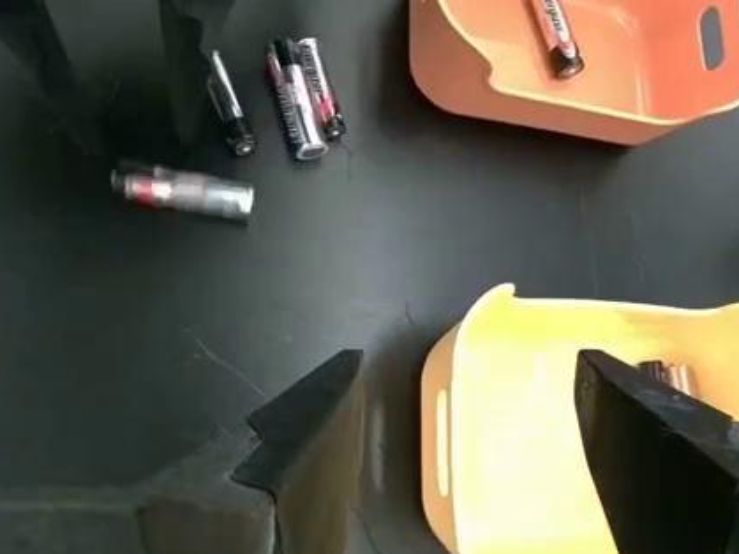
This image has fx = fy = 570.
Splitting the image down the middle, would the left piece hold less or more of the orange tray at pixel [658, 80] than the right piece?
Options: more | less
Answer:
less
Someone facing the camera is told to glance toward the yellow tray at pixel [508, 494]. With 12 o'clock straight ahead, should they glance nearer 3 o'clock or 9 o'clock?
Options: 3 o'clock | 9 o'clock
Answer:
9 o'clock
